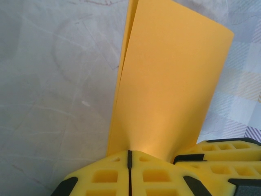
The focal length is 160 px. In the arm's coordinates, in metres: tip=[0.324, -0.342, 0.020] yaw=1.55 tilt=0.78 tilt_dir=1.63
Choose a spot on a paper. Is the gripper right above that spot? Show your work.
Paper: at (171, 82)
Where the gripper would land: (127, 157)
Offset right in the picture ≈ 0.032 m
Offset up in the picture ≈ 0.041 m
Picture right, in the arm's axes = (cos(yaw), sin(yaw)) = (cos(1.55), sin(1.55)) = (0.021, 1.000)
Picture up, in the arm's axes = (-sin(yaw), cos(yaw)) = (-1.000, 0.021)
Move = offset right × picture right + offset up × picture up = 0.032 × (0.021, 1.000) + 0.041 × (-1.000, 0.021) = (-0.040, 0.033) m
Target = tip + move = (0.324, -0.342) + (-0.040, 0.033) = (0.284, -0.309) m
Length of the move = √((-0.040)² + 0.033²) = 0.052 m
Lined up (within 0.02 m)? 0.052 ≥ 0.02, so no
